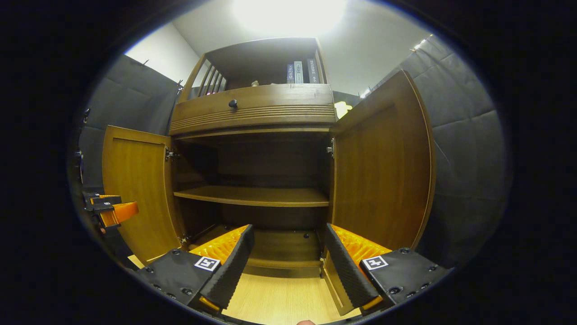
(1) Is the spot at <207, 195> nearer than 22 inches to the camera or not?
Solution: yes
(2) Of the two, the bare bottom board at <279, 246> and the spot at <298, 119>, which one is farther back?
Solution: The bare bottom board at <279, 246>, I'd say.
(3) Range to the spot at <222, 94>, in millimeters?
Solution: Around 379 millimeters.
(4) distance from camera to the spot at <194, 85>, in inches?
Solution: That's 18.7 inches.
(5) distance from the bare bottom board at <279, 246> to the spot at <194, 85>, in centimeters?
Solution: ~94.8 centimeters
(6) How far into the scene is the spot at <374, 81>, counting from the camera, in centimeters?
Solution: Roughly 103.3 centimeters from the viewpoint.
